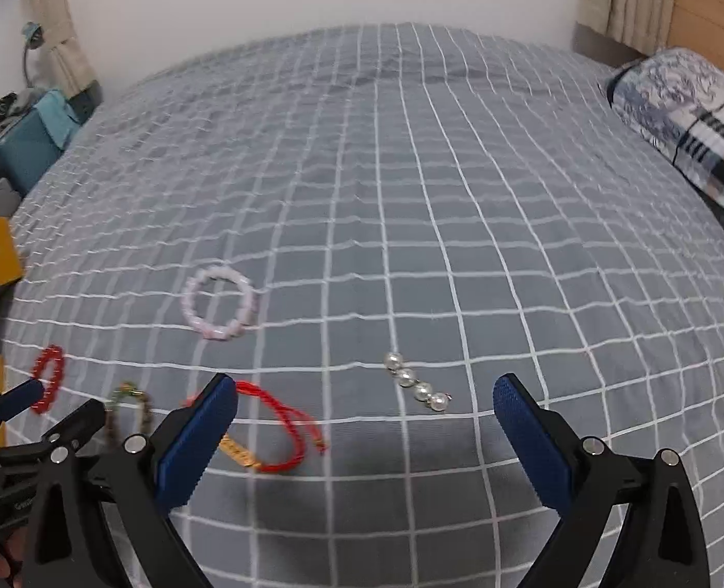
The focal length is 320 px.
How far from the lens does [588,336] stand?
0.198m

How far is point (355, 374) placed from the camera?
20.4 centimetres

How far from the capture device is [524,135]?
40.8 centimetres

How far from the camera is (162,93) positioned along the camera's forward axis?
0.646 m

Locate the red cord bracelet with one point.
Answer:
(278, 434)

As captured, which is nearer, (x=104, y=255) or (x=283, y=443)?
(x=283, y=443)

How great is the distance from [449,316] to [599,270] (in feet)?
0.522

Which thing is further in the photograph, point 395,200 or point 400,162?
point 400,162

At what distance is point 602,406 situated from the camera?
16.7 cm

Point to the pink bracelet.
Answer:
[220,308]

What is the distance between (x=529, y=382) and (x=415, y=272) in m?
0.121

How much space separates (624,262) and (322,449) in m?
0.315

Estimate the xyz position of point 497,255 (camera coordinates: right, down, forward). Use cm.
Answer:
(11.7, -3.4, 25.7)

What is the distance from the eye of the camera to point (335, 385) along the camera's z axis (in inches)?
7.89

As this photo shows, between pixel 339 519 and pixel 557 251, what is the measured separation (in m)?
0.277

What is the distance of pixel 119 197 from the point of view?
15.75 inches

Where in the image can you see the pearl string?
(417,389)

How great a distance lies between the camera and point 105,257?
299 millimetres

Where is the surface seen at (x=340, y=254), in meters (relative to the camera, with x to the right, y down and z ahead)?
(-0.018, -0.034, 0.268)

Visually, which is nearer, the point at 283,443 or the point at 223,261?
the point at 283,443
